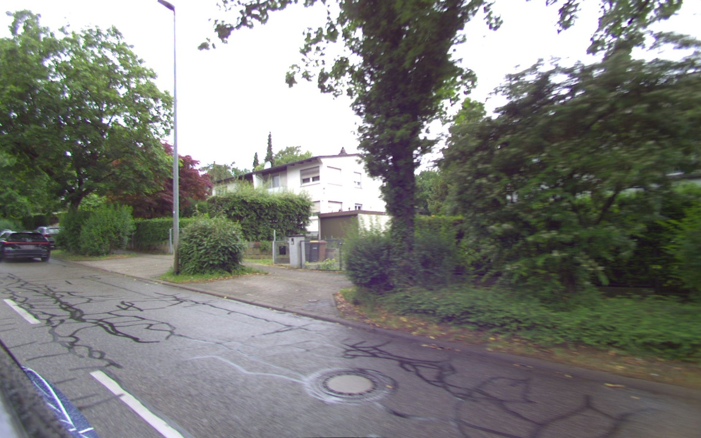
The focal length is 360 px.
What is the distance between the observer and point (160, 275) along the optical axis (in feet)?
41.5

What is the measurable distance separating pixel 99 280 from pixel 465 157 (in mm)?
11276

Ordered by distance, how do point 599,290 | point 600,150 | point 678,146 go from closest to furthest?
point 678,146 → point 600,150 → point 599,290

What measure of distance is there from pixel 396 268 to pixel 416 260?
33.2 inches

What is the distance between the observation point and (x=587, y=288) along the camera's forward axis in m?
5.38

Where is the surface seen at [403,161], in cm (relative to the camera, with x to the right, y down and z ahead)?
(108, -101, 668)

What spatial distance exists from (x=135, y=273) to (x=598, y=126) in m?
14.4

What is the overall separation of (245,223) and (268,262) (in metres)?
2.33

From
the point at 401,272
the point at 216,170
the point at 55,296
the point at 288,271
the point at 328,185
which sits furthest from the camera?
the point at 216,170

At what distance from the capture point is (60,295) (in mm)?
8450

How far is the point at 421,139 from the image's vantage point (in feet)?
22.2

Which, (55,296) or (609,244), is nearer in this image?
(609,244)

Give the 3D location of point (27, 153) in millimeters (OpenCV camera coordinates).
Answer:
(-17136, -3367, 19659)

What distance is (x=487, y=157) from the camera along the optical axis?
5461 mm

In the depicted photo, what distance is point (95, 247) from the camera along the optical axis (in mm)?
18109

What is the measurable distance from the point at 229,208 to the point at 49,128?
8.51 metres

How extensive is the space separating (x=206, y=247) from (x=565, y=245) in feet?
32.1

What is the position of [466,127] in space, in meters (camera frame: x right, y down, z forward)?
(1.80, -1.30, 5.38)

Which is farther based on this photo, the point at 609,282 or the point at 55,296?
the point at 55,296

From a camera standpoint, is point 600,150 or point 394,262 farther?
point 394,262

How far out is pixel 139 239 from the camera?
2249cm

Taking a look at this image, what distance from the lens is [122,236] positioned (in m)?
18.8

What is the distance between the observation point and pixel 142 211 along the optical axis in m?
23.9
